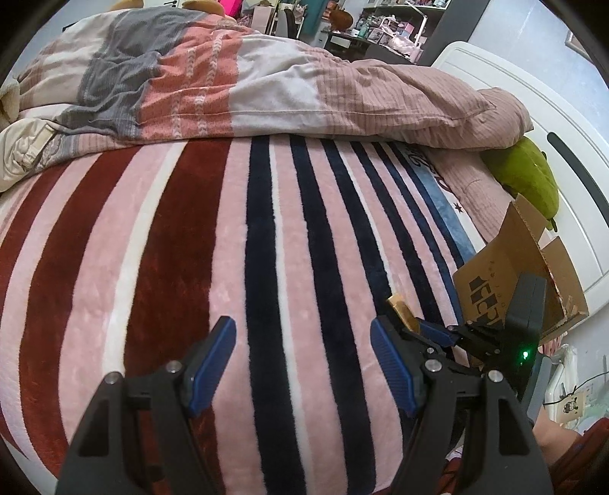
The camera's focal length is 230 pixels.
(1) Need to know the nearer one: the point at column 309, row 171 or the point at column 414, row 337.
Solution: The point at column 414, row 337
(2) does the camera sit more than 0.5 m from the point at column 307, row 133
Write 1 for yes and 0 for no.
Solution: 0
(3) Depth estimate for the point at column 158, row 270, please.
Solution: 0.187 m
